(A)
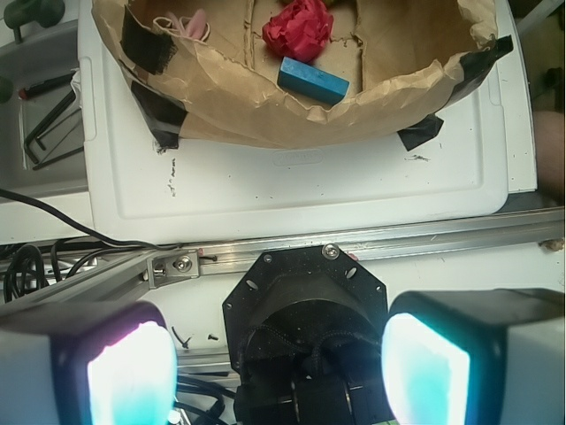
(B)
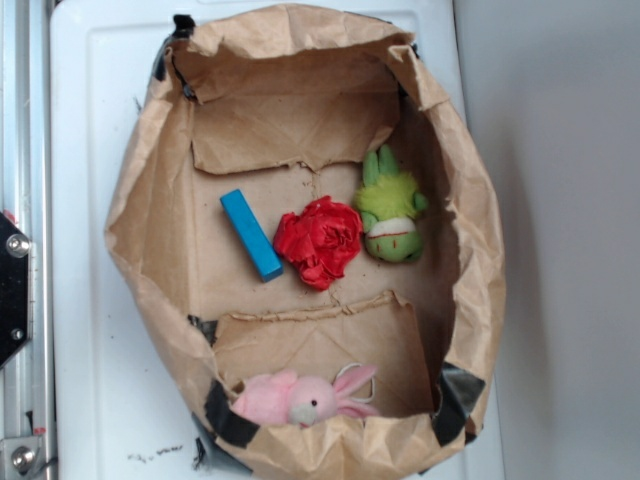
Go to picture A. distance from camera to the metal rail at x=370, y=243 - 0.28 m
